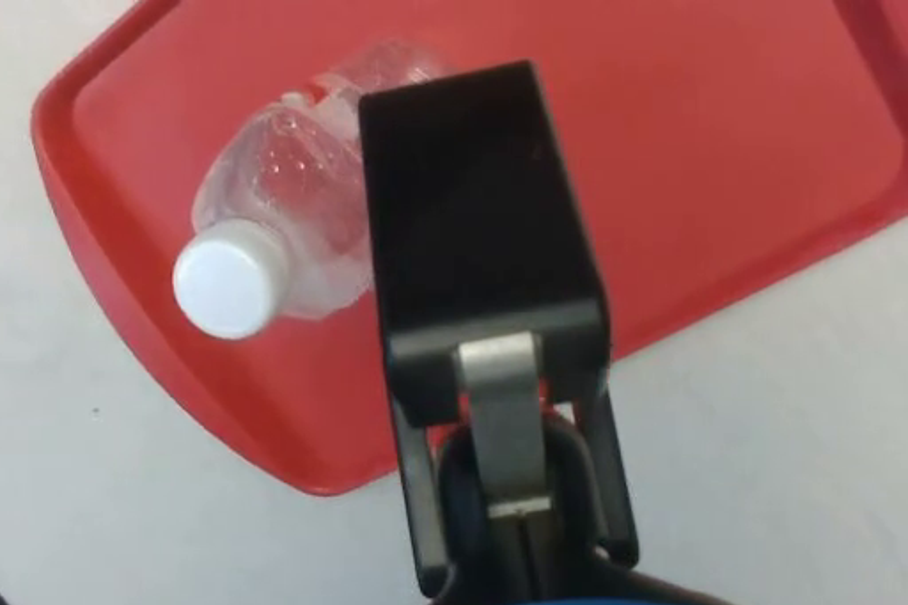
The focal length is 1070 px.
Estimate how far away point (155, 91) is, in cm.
52.3
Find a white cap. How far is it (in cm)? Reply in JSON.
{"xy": [231, 270], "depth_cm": 30.6}
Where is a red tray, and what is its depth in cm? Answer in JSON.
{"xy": [733, 132], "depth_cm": 46.0}
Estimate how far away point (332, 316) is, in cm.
55.5
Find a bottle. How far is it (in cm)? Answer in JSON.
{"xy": [279, 217], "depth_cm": 33.6}
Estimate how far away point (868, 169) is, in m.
0.452
